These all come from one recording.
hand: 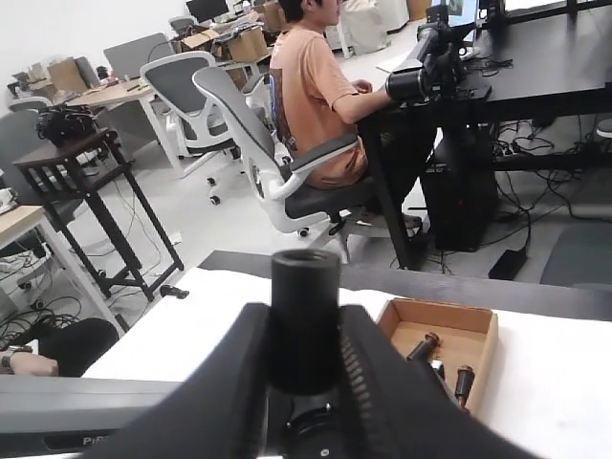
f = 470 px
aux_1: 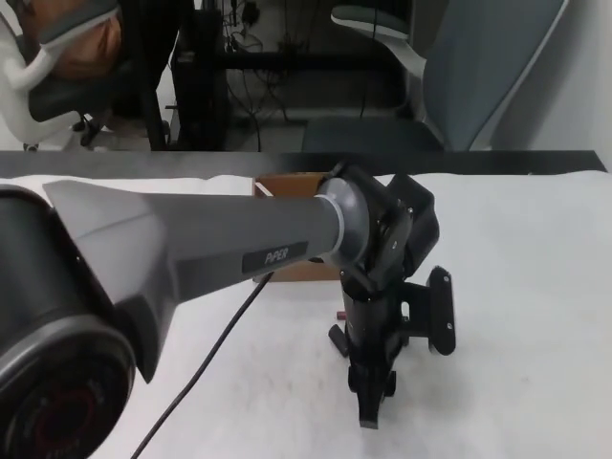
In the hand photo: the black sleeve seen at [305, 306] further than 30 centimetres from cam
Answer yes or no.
No
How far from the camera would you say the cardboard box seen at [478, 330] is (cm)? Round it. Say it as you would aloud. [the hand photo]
Sixty-four centimetres
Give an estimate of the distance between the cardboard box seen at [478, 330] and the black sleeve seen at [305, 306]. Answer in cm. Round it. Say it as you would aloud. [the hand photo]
Sixty centimetres
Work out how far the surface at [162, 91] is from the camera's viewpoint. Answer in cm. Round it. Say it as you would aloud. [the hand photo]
Two hundred seventy-seven centimetres
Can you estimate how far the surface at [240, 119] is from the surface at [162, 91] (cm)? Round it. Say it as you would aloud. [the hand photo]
One hundred twenty-nine centimetres
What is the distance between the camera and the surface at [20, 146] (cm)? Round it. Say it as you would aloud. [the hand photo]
Two hundred fifty-eight centimetres
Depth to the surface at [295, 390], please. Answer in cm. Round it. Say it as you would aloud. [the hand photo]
Twelve centimetres
